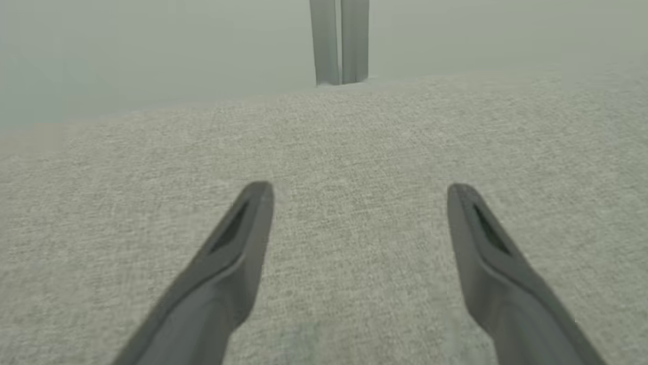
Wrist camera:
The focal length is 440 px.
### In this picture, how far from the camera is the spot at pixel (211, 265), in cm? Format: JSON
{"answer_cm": 7.9}

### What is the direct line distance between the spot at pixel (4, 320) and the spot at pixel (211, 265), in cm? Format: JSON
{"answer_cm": 10.9}

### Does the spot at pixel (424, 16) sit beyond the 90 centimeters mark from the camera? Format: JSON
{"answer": false}

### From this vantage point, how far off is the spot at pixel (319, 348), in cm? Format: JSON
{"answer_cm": 12.6}

